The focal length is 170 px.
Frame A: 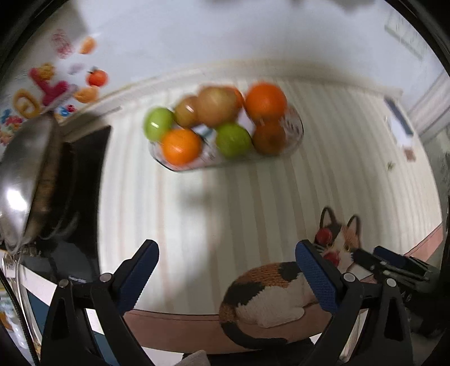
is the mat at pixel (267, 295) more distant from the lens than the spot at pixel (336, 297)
yes

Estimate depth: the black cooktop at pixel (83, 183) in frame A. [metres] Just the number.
0.298

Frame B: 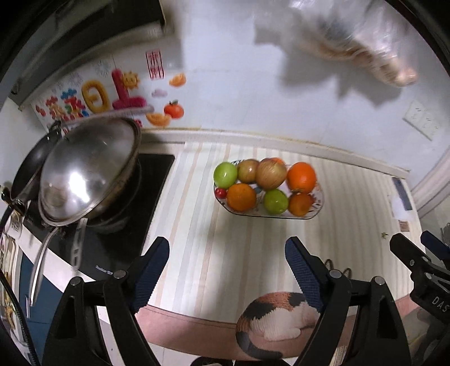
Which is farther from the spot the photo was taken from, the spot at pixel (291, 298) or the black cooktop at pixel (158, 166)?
black cooktop at pixel (158, 166)

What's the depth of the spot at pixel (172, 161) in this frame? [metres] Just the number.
0.479

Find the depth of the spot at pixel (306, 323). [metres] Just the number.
0.257

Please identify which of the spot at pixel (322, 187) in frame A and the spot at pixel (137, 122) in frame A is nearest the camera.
spot at pixel (322, 187) in frame A

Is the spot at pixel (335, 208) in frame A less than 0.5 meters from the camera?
yes

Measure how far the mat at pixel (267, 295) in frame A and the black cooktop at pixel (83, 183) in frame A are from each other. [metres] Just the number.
0.440

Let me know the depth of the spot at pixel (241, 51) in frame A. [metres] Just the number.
0.281

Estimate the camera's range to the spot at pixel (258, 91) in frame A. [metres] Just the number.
0.250

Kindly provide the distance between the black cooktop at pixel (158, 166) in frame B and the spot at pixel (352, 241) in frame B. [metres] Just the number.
0.583

